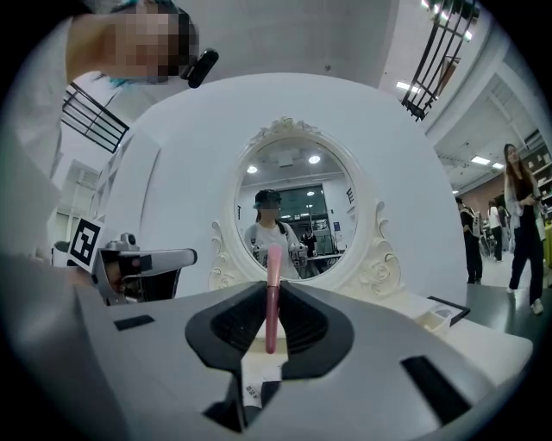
Prompt: At what distance from the camera does the surface at (x=385, y=209) appear (inches)? Format: JSON
Response: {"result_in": 14.4}

Prompt: Depth order question: does the surface at (x=315, y=208) come after the surface at (x=170, y=200) going away from the camera? Format: JSON
Response: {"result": false}

Prompt: Depth of the surface at (x=230, y=114) from the viewer (inches)? Format: JSON
Response: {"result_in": 24.9}

Prompt: Range to the surface at (x=263, y=100) (inches)? Format: JSON
Response: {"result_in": 24.0}

Prompt: Between the surface at (x=170, y=200) and the surface at (x=263, y=100), how far is it (inches)? Format: JSON
Response: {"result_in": 30.7}

